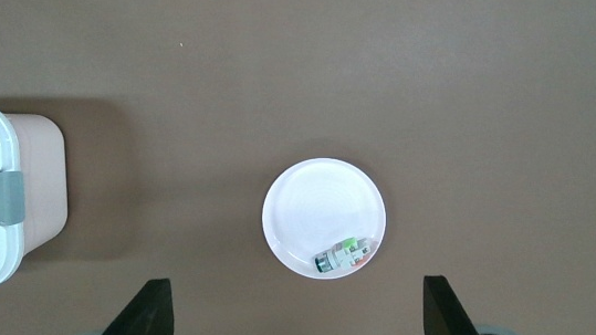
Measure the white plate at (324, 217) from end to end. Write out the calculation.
Real size ≈ 18.6 cm
Edges: (262, 218), (386, 218)
Apparent size = 386 - 262 = 124 px
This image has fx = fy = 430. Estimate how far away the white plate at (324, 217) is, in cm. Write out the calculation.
Distance = focal length * real size / apparent size = 430 * 18.6 / 124 = 64.5 cm
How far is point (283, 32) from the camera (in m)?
0.64
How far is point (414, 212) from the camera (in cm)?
64.7
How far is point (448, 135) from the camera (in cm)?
63.8
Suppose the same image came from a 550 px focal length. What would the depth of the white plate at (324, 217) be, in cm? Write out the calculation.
Distance = focal length * real size / apparent size = 550 * 18.6 / 124 = 82.5 cm
